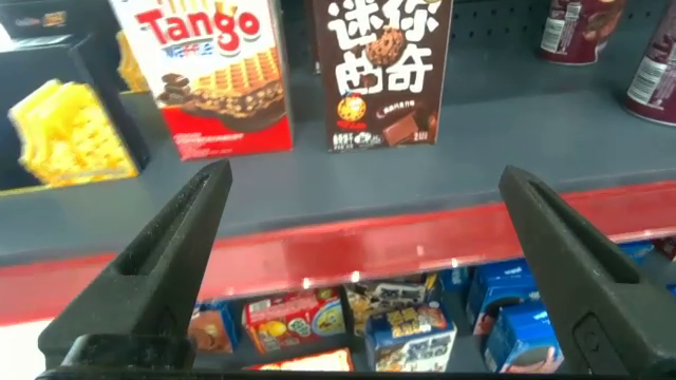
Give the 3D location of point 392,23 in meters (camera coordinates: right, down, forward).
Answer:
(0.036, -0.114, 0.228)

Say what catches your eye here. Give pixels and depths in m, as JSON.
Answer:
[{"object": "red edge strip", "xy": [349, 248], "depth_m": 0.233}]

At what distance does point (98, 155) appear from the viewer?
266 millimetres

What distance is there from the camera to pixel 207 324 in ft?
1.83

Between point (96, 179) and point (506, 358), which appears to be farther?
point (506, 358)

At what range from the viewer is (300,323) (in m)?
0.57

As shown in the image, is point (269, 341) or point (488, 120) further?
point (269, 341)

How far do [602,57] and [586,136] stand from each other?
0.20 metres

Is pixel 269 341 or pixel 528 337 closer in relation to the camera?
pixel 528 337

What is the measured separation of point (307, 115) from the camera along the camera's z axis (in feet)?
1.13

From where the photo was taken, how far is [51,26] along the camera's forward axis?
36.3cm

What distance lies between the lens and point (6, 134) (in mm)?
245

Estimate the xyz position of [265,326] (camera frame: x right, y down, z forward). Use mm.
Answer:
(-118, 212, 556)

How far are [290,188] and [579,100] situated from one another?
11.67 inches

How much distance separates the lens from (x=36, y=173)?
26.7cm

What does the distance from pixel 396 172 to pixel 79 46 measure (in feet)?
0.77

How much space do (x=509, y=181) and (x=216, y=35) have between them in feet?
0.68

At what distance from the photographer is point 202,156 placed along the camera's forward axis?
0.29 m
